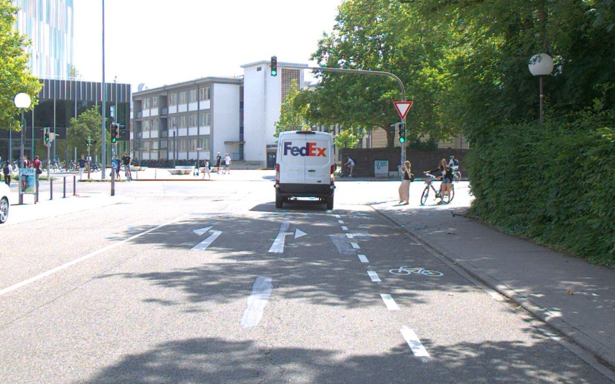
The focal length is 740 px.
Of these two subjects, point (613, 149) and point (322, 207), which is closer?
point (613, 149)

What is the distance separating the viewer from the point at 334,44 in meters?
67.5

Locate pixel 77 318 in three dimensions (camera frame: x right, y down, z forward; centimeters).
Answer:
(-224, 117, 720)

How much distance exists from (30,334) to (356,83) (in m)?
57.1

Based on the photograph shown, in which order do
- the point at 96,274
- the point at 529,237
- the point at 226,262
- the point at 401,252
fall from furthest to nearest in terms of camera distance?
the point at 529,237 > the point at 401,252 > the point at 226,262 > the point at 96,274

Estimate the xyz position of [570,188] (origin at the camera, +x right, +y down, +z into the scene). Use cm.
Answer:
(465, -7, 1339)

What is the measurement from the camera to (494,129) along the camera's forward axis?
790 inches

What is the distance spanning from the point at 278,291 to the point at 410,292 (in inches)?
63.9

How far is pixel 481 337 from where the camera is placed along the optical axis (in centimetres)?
683

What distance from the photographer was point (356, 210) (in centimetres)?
2551

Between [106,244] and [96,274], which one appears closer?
[96,274]

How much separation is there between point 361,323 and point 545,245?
7968mm

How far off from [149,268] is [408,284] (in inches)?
144

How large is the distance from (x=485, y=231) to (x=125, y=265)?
908 centimetres

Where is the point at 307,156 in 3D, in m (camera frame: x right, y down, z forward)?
(-0.01, -1.12, 24.68)

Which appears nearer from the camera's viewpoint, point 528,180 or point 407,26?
point 528,180

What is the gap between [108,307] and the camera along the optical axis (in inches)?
307

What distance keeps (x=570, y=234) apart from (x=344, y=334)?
315 inches

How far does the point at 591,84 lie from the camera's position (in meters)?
18.9

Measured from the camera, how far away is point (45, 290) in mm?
8777

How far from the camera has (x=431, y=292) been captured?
9239mm

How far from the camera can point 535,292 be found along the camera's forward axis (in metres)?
9.14

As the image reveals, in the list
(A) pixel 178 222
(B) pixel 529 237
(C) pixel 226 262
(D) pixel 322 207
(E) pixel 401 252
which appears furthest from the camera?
(D) pixel 322 207
